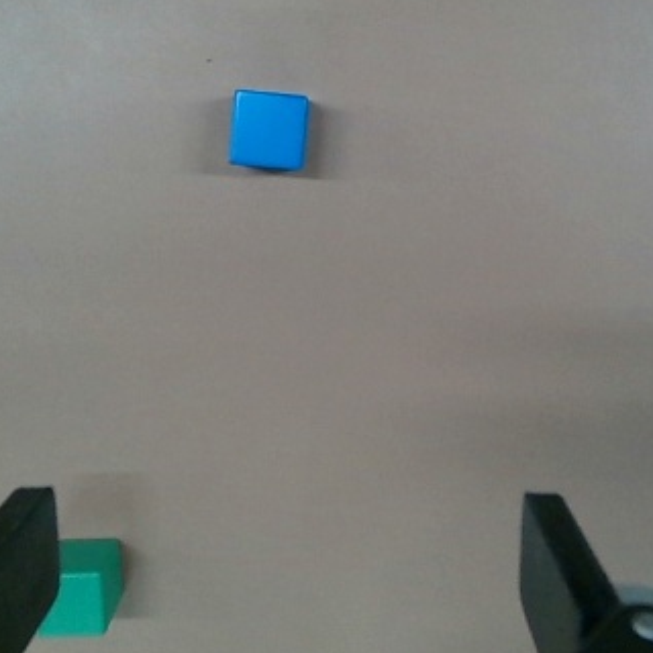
Operator: What's the fingertip-to-target distance if the target is the blue block @ (270, 121) (millimetres)?
Robot: 387 millimeters.
